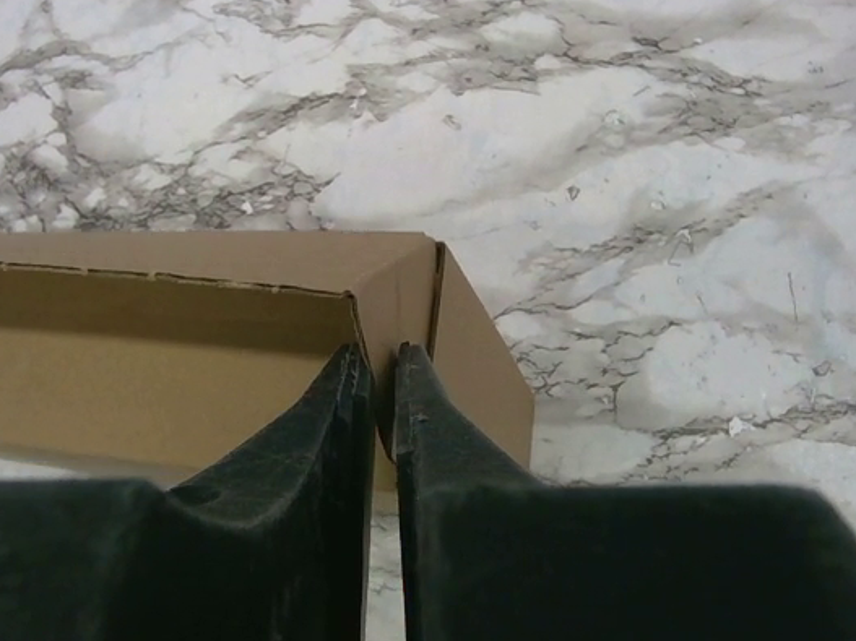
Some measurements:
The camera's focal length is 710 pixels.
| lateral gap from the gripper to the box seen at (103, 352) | Left: 8.6 centimeters. |
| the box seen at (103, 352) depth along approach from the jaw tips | 3.5 centimeters. |
